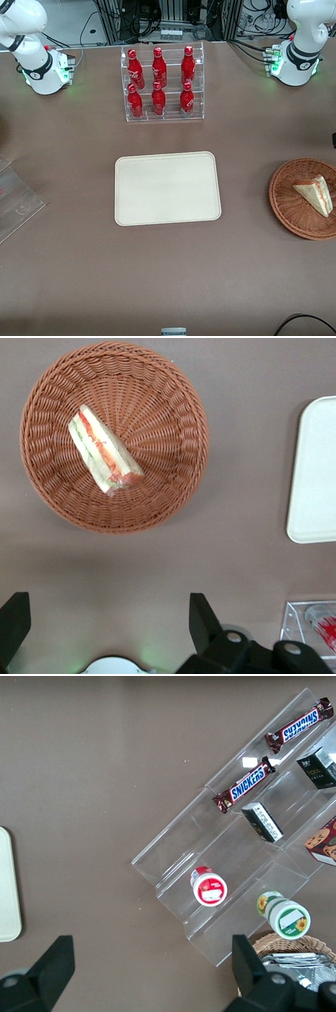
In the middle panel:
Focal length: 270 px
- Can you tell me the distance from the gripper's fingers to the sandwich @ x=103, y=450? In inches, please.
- approx. 10.1 inches
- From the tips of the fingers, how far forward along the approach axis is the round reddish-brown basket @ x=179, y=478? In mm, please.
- approx. 314 millimetres
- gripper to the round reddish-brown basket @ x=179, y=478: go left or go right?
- right
